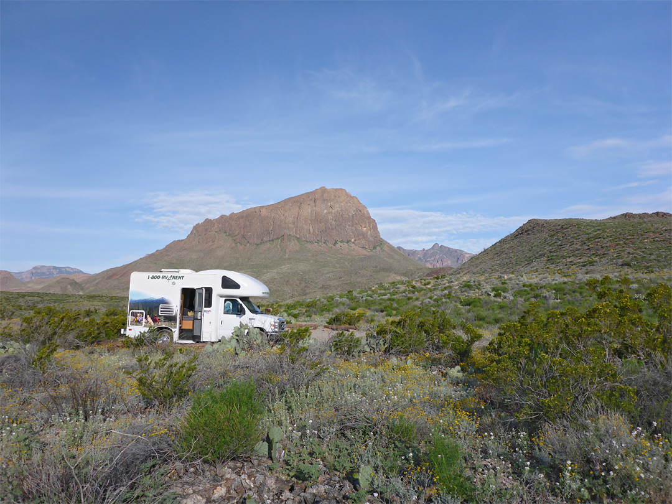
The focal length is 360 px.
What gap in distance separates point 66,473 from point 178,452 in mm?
1233

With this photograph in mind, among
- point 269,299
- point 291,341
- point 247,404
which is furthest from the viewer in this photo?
point 269,299

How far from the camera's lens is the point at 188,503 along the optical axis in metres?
3.85

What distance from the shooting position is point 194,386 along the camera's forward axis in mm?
6605

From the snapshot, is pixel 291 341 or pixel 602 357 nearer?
pixel 602 357

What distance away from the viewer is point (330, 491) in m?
4.20

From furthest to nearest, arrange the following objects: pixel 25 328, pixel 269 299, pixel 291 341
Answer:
pixel 269 299
pixel 25 328
pixel 291 341

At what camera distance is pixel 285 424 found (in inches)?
211

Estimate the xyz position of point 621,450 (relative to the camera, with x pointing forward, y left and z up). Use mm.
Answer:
(4012, -3145, -2185)

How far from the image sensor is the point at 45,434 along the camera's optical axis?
16.5 feet

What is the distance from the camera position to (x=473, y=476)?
14.1 ft

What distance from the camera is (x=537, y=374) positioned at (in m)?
5.60

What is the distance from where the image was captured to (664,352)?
592cm

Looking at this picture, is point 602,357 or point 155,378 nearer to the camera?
point 602,357

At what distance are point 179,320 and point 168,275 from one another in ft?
5.65

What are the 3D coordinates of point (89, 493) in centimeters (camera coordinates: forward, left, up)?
(341, 231, -227)

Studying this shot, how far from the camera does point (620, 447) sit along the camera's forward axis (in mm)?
4070

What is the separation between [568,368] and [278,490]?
419 cm

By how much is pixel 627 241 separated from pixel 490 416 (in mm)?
38402

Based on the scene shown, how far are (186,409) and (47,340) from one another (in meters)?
8.66

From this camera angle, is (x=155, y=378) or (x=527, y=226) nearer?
(x=155, y=378)

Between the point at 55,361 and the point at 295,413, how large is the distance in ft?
18.4

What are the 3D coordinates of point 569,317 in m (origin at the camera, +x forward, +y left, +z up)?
(8.01, -5.13, -1.43)
